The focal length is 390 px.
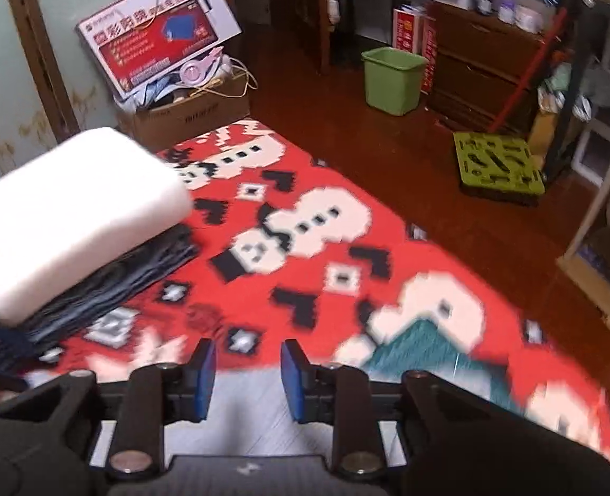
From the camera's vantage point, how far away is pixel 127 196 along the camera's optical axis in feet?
0.800

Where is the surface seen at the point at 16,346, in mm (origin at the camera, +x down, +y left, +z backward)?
(69, 194, -208)

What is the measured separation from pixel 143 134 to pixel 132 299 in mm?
1119

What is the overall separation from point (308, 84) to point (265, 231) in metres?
1.677

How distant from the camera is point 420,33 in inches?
60.20

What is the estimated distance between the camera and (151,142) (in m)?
1.255

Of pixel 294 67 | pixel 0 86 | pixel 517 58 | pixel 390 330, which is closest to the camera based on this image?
pixel 390 330

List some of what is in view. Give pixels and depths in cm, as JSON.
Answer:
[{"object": "wooden floor", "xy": [447, 201], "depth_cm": 116.8}, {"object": "cardboard box", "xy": [188, 114], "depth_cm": 129.7}, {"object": "green bin", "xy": [392, 80], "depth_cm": 144.7}]

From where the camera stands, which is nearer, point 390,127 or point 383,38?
point 390,127

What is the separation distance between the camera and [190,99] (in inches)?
49.89

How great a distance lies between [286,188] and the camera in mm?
368

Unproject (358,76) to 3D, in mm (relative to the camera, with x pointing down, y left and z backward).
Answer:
(-870, -294, -1858)

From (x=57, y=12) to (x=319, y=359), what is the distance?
143.3 cm

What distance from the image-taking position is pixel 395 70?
1403 millimetres

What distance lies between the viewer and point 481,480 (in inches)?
1.98

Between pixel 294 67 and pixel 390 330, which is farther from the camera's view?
pixel 294 67

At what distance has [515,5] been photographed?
108.7 centimetres

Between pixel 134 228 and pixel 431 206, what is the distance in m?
1.043
